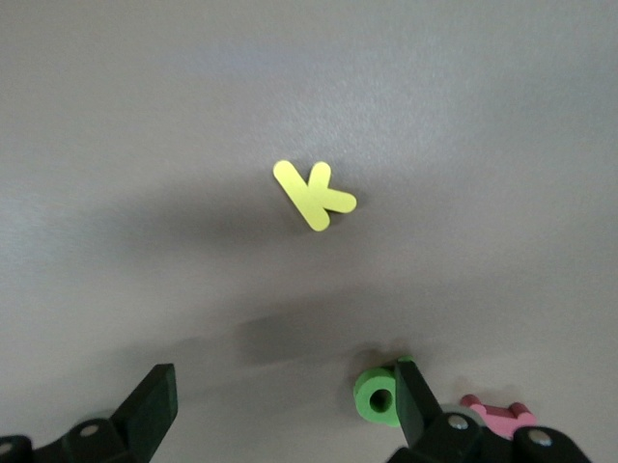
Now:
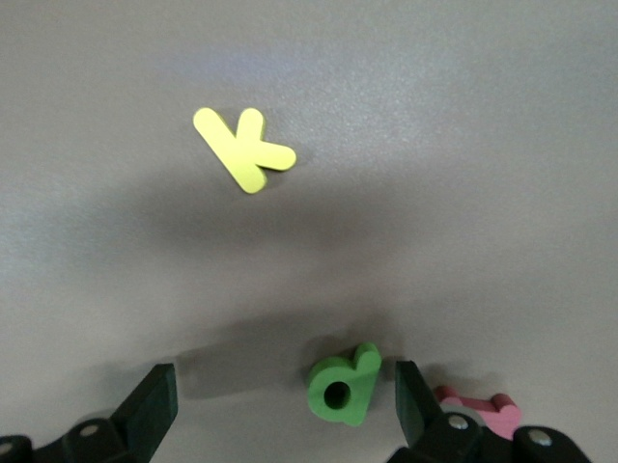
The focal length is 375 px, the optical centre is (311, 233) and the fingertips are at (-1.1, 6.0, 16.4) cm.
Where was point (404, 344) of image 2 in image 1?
[437, 359]
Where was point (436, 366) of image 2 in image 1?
[463, 377]
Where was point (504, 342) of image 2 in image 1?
[521, 359]
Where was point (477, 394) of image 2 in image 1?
[498, 403]
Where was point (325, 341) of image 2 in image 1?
[371, 355]
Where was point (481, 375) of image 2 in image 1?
[501, 386]
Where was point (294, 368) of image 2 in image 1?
[344, 376]
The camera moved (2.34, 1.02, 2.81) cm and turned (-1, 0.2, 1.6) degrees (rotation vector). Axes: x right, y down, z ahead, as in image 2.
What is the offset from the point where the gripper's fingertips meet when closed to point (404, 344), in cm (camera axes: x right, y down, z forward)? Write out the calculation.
Same point in image 1: (437, 359)
Lens distortion: small
Corrected for the turn = (437, 359) rotated by (1, -0.2, -1.6) degrees = (438, 348)
Parallax in x = 438 - 404 = 34 px
Pixels from centre = 438 - 311 = 127 px
Depth = (focal length * move right - pixels from centre * move ahead) / parallax = (375 * 2.34 - 127 * 2.81) / 34 = (877.5 - 356.87) / 34 = 520.63 / 34 = 15.3 cm
Right of the camera = (x - centre x) * depth / focal length = (404 - 311) * 15.3 / 375 = 3.8 cm
Down from the camera = (y - centre y) * depth / focal length = (344 - 233) * 15.3 / 375 = 4.5 cm
From the fingertips = (right, down, depth) - fingertips = (3.8, 4.5, 15.3) - (-1.1, 6.0, 16.4) = (4.9, -1.5, -1.1) cm
Is that point where the fingertips would close? maybe
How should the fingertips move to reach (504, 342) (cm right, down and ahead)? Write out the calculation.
Same point in image 1: (521, 359)
Lens distortion: small, but there's too little parallax to triangulate reliably
Estimated depth ~ 14.6 cm
Right of the camera = (x - centre x) * depth / focal length = (504 - 311) * 14.6 / 375 = 7.5 cm
Down from the camera = (y - centre y) * depth / focal length = (342 - 233) * 14.6 / 375 = 4.2 cm
From the fingertips = (right, down, depth) - fingertips = (7.5, 4.2, 14.6) - (-1.1, 6.0, 16.4) = (8.6, -1.8, -1.8) cm
Is that point where the fingertips would close? no
